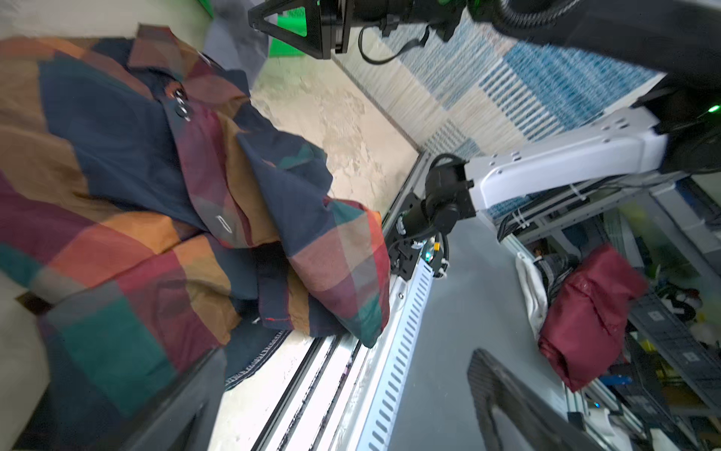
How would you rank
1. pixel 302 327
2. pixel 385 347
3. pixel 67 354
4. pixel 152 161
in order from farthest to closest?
pixel 385 347
pixel 302 327
pixel 152 161
pixel 67 354

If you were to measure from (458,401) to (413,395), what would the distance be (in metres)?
0.089

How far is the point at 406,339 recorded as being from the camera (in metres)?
0.375

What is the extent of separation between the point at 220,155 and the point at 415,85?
562 mm

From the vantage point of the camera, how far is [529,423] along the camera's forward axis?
7.0cm

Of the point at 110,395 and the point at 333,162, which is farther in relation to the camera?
the point at 333,162

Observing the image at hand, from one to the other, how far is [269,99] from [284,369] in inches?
15.77

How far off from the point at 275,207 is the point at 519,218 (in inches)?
27.47

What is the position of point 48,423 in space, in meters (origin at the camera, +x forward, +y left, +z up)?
(0.146, 0.172, -0.112)

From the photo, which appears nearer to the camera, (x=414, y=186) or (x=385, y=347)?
(x=385, y=347)

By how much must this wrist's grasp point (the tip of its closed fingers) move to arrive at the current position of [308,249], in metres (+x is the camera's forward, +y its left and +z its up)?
(0.125, 0.031, 0.026)

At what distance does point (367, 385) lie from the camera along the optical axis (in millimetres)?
314

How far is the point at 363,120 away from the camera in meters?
0.597

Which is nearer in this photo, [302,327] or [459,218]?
[302,327]

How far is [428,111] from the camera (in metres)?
0.647

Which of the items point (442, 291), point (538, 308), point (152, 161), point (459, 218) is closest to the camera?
point (152, 161)

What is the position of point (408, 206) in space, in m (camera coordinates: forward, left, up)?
(0.523, -0.129, 0.022)

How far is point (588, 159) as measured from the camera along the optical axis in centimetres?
29.5

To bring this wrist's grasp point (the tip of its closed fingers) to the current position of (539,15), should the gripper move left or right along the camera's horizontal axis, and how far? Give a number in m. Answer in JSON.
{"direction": "right", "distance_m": 0.159}

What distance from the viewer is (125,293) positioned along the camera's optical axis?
157 millimetres

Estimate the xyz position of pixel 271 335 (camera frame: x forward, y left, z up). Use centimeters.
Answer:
(27.4, 8.1, -11.9)

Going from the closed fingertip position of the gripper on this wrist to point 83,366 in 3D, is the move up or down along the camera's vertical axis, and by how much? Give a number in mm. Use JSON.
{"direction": "down", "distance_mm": 31}

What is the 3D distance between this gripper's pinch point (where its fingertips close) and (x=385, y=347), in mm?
287

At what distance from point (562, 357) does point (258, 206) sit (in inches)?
26.17

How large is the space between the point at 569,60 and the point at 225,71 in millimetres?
620

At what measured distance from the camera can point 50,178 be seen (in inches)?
6.21

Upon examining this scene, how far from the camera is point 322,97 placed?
544mm
